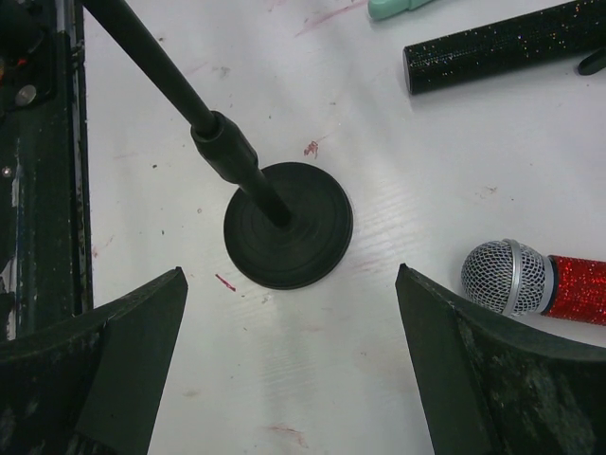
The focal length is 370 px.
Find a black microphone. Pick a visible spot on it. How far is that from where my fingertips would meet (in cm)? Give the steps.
Where the fingertips would meet: pixel (290, 278), depth ≈ 14.9 cm
Black microphone: pixel (569, 28), depth ≈ 27.8 cm
Ahead = object depth - fingertip depth = 27.8 - 14.9 = 12.9 cm
Right of the fingertips ≈ 20.6 cm
Down from the fingertips ≈ -17.1 cm
Distance = √(ahead² + right² + down²) = √(12.9² + 20.6² + (-17.1)²) = 29.7 cm
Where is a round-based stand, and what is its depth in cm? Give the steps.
Location: (291, 256)
Opposite edges: (239, 268), (339, 186)
Apparent size = √((339 - 239)² + (268 - 186)²) = 129 px
Real size ≈ 10.7 cm
Depth = focal length · real size / apparent size = 370 · 10.7 / 129 = 30.7 cm
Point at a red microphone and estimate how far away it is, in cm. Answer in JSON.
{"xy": [512, 280], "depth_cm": 21.9}
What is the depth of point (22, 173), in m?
0.412
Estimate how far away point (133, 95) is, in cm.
41.3
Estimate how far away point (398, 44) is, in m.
0.352
